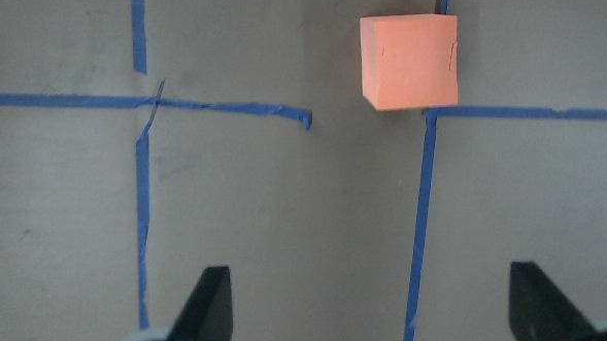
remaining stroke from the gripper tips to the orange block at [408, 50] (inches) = 7
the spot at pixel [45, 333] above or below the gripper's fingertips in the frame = below
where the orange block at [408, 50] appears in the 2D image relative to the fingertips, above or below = above
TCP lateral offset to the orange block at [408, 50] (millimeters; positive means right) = 39
